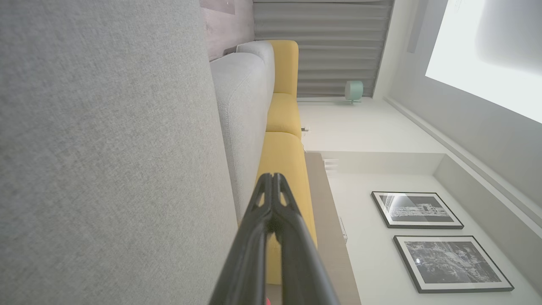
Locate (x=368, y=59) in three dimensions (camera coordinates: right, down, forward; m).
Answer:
(1.637, -1.730, 3.434)

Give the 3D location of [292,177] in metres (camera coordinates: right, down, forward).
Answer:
(0.133, 0.092, 1.259)

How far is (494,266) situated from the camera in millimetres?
1318

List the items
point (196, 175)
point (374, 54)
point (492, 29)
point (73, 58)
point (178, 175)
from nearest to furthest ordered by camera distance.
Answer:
point (73, 58) → point (178, 175) → point (196, 175) → point (492, 29) → point (374, 54)

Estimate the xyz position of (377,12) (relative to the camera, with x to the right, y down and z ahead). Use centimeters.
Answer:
(161.9, -228.0, 306.1)

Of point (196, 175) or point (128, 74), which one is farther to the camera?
point (196, 175)

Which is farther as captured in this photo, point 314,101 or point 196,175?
point 314,101

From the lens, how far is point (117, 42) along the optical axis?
0.483 ft

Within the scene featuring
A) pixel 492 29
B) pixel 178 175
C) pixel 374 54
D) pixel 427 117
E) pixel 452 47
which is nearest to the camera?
pixel 178 175

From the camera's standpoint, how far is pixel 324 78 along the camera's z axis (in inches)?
143.61

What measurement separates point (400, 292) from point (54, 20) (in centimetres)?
169.3

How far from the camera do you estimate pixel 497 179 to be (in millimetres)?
1619

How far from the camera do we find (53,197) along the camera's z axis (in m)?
0.109

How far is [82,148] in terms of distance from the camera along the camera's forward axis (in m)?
0.124

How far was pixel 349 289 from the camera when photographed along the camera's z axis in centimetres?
99.8

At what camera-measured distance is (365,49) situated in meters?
3.352

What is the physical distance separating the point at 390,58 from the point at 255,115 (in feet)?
11.315

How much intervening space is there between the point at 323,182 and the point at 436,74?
213.4 cm

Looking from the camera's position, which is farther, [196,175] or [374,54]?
[374,54]

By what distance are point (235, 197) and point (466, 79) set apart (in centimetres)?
266.3

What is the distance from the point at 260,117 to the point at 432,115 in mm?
2587

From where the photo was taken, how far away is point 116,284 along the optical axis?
0.153 meters

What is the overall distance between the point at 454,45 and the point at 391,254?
7.822 feet
